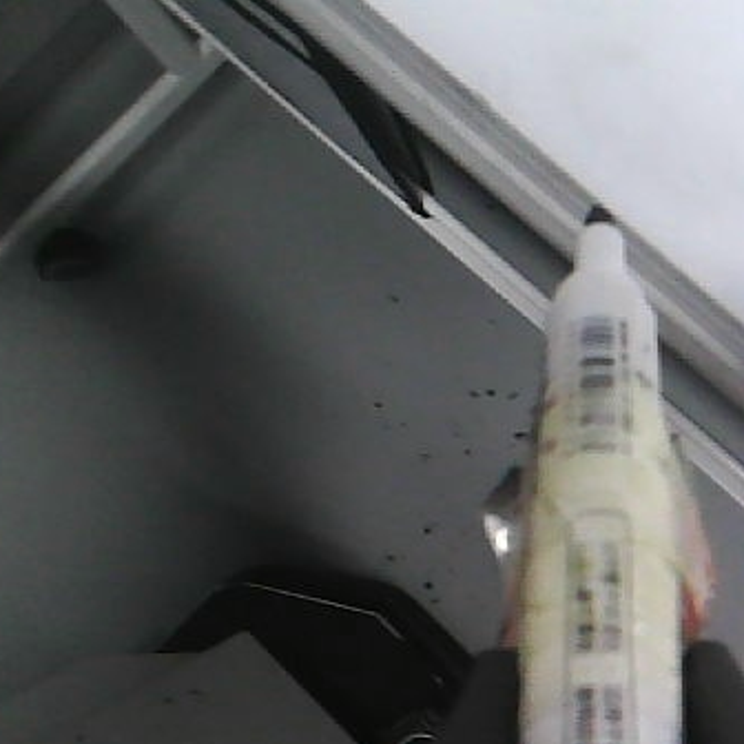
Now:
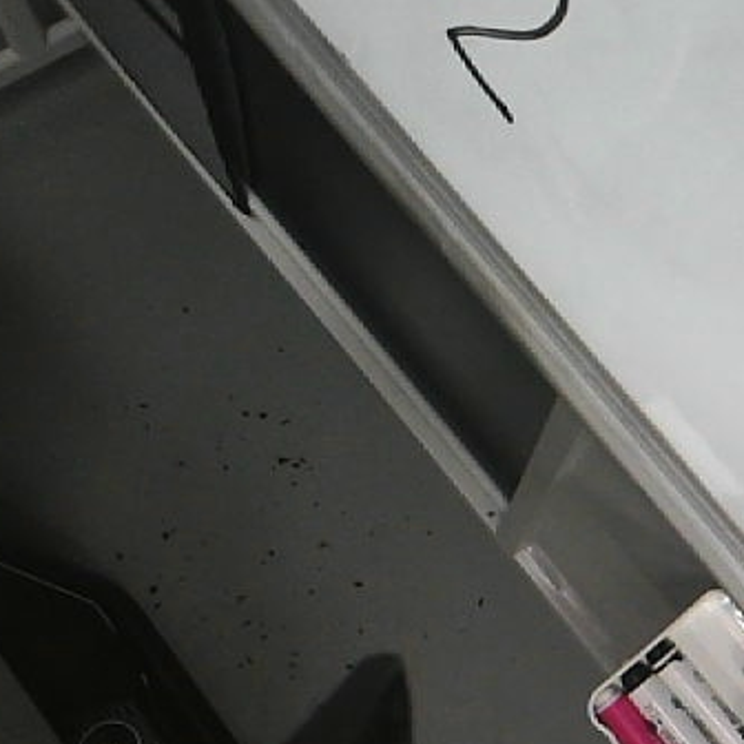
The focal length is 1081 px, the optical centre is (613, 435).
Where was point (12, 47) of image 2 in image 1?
[170, 69]
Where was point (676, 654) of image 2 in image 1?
out of view
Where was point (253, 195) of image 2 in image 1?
[427, 197]
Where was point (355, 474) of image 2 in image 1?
hidden
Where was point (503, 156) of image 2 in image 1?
[716, 203]
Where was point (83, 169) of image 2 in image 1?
[270, 175]
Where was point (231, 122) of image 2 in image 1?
[385, 133]
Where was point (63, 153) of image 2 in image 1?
[248, 164]
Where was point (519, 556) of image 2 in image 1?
out of view
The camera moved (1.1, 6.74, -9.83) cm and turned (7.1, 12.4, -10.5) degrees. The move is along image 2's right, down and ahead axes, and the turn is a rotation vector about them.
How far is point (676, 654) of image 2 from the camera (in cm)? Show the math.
Match in image 1: out of view, so can't triangulate
Depth ≈ 49.0 cm
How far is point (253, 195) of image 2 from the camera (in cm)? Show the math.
Match in image 1: (427, 197)
Lens distortion: small
Corrected for the turn = (427, 197) rotated by (-7.1, -12.4, 10.5) degrees = (218, 272)
Disparity in y = 272 - 195 = 77 px
Pixels from centre = 272 - 435 = -163 px
Depth = (focal length * move down - pixels from centre * move ahead) / disparity = (1081 * 6.74 - (-163) * (-9.83)) / 77 = (7285.94 - 1602.29) / 77 = 5683.65 / 77 = 73.8 cm
